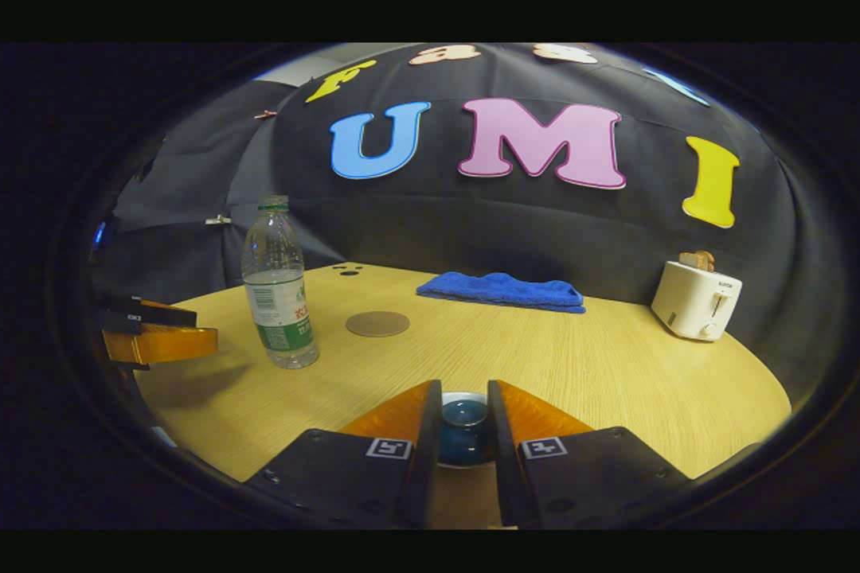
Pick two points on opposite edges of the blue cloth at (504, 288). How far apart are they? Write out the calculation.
Actual size ≈ 33.4 cm
Edge pixels: (429, 281), (582, 297)
Size in the image = √((582 − 429)² + (297 − 281)²) = 154 px
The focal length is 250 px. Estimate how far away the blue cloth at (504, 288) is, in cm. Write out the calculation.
Distance = focal length × actual size / size in the image = 250 × 33.4 / 154 = 54.2 cm
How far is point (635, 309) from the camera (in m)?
0.497
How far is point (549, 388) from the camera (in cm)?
24.2
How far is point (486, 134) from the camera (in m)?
0.498
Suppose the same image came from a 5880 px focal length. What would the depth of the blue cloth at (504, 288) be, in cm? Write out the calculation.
Distance = focal length × actual size / size in the image = 5880 × 33.4 / 154 = 1275.3 cm
